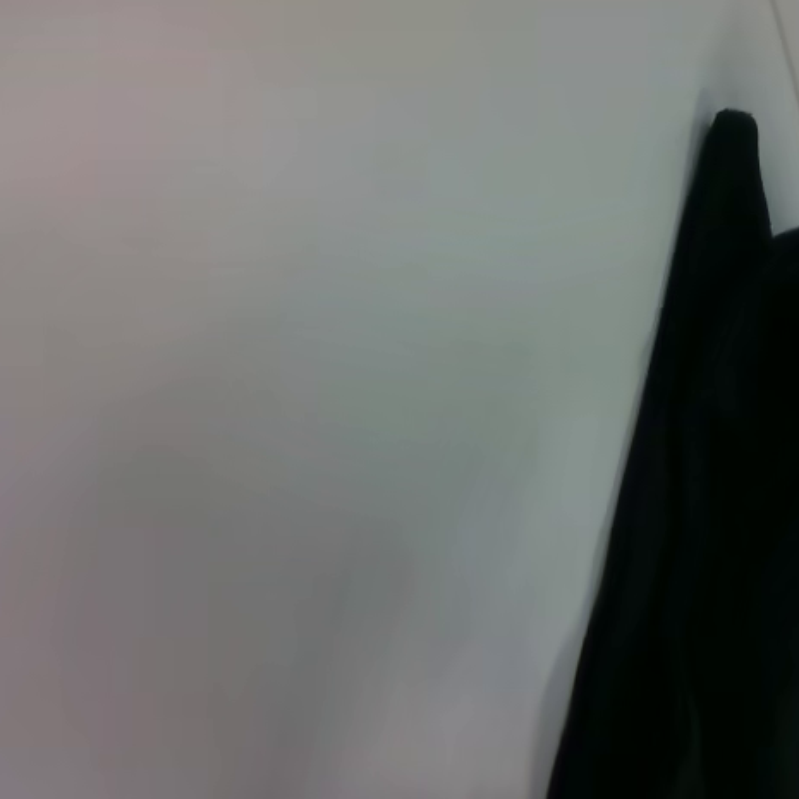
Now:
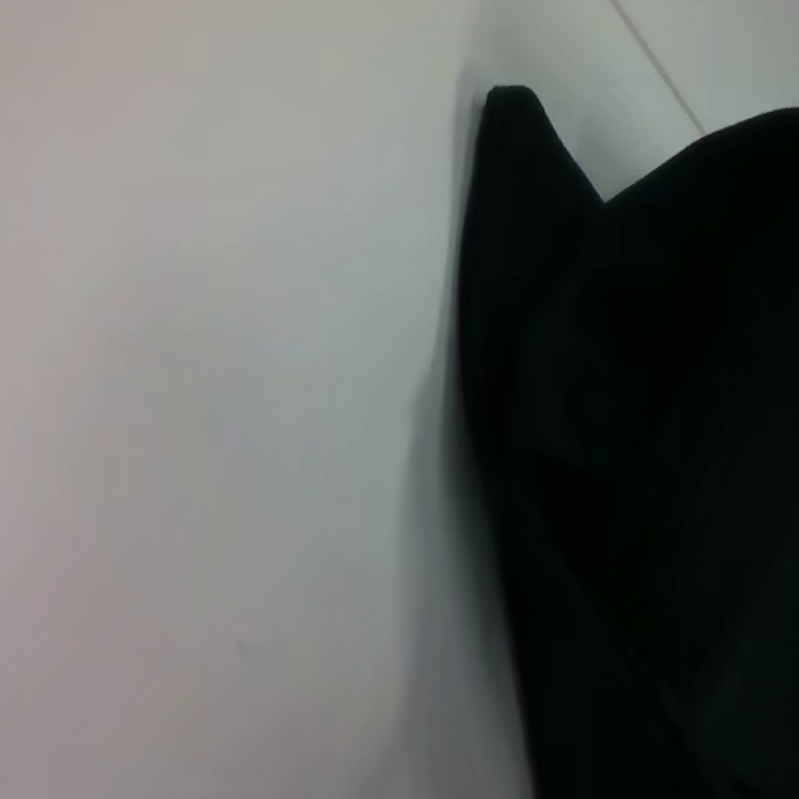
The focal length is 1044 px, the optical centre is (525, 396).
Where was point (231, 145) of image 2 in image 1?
[580, 80]
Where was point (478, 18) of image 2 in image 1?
[719, 52]
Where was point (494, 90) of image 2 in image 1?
[723, 112]
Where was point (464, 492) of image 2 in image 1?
[658, 414]
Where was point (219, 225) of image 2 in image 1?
[566, 137]
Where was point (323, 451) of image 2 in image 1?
[592, 335]
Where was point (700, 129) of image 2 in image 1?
out of view
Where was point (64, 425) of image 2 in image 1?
[475, 238]
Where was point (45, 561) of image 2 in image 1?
[453, 328]
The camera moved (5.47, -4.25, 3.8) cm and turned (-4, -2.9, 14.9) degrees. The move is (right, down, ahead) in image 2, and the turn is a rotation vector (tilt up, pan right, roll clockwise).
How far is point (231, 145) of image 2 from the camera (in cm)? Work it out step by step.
In image 1: (580, 80)
Lens distortion: small
Without the rotation = (580, 80) rotated by (4, 2.9, -14.9) degrees = (540, -12)
Shift in x = 540 - 231 = 309 px
Pixels from centre = 540 - 525 = 15 px
Depth = (focal length * move right - pixels from centre * move ahead) / shift = (1044 * 5.47 - 15 * 3.8) / 309 = (5710.68 - 57) / 309 = 5653.68 / 309 = 18.3 cm
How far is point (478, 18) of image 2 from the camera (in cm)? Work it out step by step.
In image 1: (719, 52)
Lens distortion: small
Without the rotation = (719, 52) rotated by (4, 2.9, -14.9) degrees = (671, -81)
Shift in x = 671 - 478 = 193 px
Pixels from centre = 671 - 525 = 146 px
Depth = (focal length * move right - pixels from centre * move ahead) / shift = (1044 * 5.47 - 146 * 3.8) / 193 = (5710.68 - 554.8) / 193 = 5155.88 / 193 = 26.7 cm
